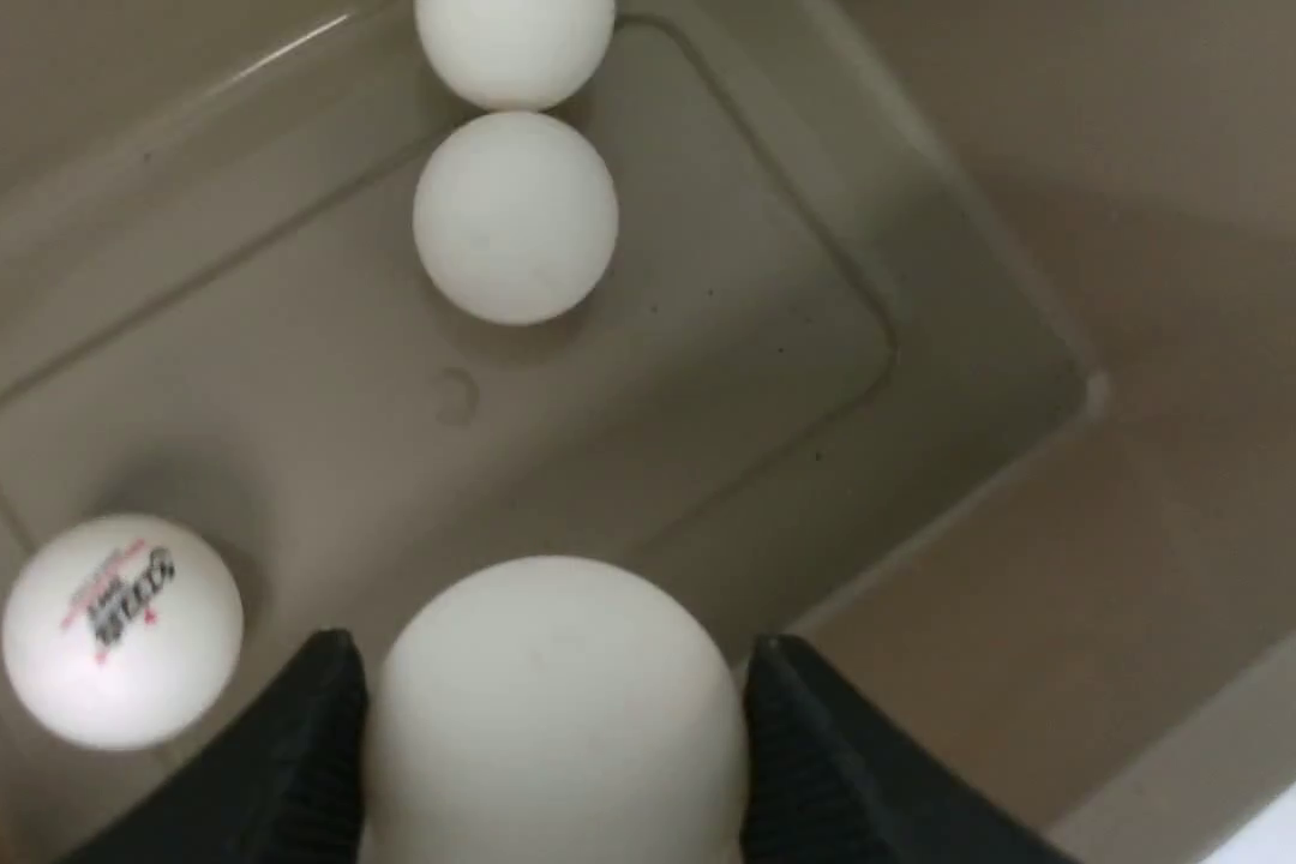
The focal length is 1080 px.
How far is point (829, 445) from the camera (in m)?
0.23
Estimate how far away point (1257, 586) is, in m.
0.16
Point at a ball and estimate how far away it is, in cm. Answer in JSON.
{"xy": [125, 616], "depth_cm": 17.8}
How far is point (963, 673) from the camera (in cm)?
18.1
